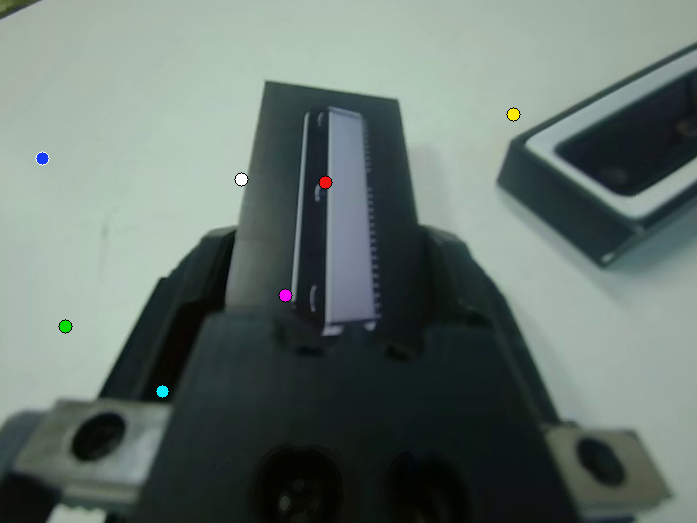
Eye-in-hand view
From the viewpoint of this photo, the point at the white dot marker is 15.6 centimeters away.
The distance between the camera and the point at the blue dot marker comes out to 18.8 centimeters.
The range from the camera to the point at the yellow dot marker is 15.7 centimeters.
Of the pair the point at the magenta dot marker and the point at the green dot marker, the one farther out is the point at the green dot marker.
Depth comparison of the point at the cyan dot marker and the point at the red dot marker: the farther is the point at the red dot marker.
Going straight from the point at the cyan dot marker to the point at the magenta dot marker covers 3.4 centimeters.
